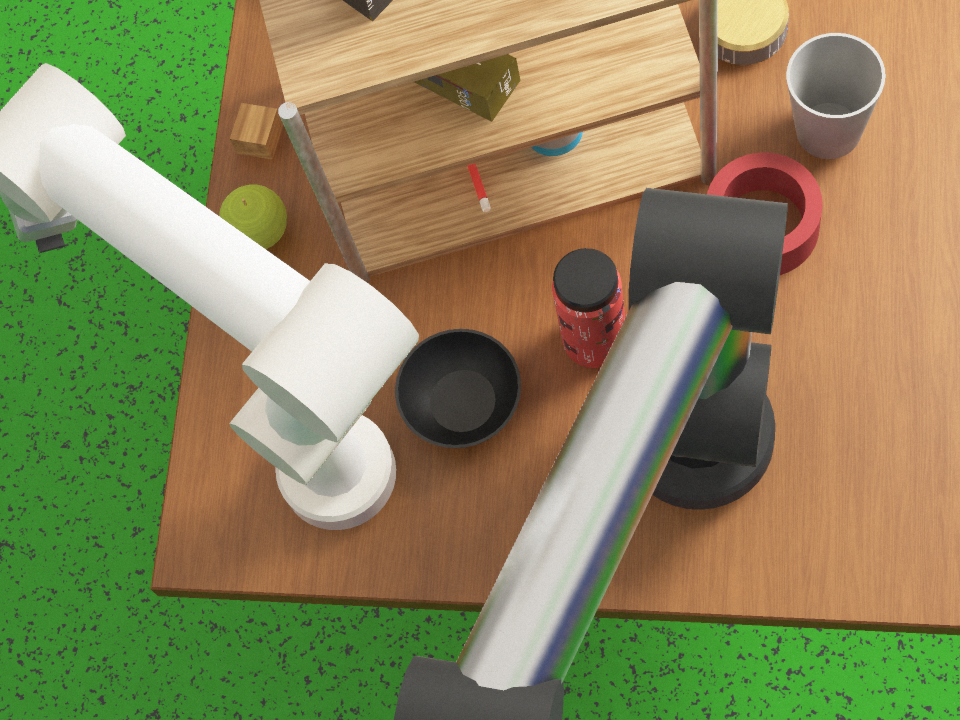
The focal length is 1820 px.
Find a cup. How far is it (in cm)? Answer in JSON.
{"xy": [833, 89], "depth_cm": 173.5}
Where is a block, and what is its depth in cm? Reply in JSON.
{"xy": [256, 131], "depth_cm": 178.6}
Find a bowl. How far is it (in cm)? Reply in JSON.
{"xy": [458, 388], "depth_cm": 169.2}
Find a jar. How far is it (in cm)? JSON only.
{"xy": [588, 305], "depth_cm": 155.3}
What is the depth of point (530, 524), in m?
1.395
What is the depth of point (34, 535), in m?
2.364
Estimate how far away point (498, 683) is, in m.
1.351
